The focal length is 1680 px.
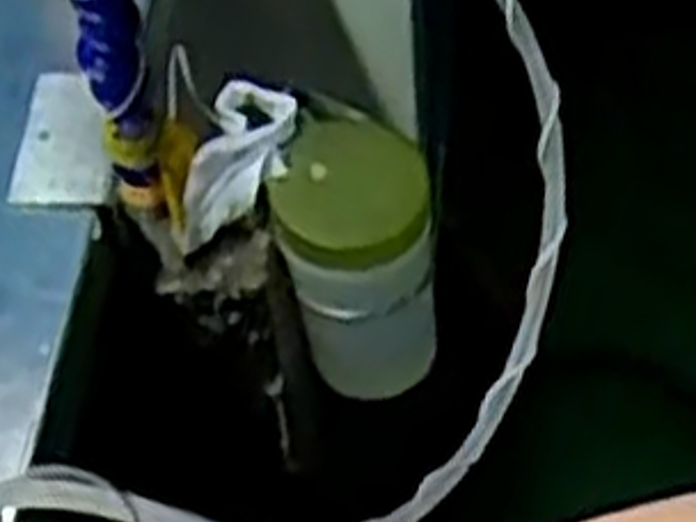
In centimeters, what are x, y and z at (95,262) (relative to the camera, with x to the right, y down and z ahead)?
(-11.4, 0.0, 75.6)

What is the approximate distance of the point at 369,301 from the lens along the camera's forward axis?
0.81m

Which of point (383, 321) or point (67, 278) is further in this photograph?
point (383, 321)

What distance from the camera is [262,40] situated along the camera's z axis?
1.10 meters

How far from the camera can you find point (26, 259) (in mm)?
733

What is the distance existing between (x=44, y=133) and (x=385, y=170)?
164 millimetres

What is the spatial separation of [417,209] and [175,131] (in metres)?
0.13

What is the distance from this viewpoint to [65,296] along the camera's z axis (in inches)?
28.29

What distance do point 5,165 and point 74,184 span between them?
1.57 inches

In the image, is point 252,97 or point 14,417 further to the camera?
point 252,97

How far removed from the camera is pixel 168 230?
2.513 feet

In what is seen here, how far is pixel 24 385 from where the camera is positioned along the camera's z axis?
27.02 inches

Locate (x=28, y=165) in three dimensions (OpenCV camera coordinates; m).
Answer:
(-0.147, -0.044, 0.772)

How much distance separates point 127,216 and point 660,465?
899mm

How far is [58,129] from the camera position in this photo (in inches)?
30.69

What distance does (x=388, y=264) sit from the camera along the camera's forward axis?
794mm

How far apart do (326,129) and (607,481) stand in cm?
82.3

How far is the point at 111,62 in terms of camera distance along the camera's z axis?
69.0cm

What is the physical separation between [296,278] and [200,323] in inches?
2.05

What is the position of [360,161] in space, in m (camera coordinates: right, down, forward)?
(0.006, -0.048, 0.812)
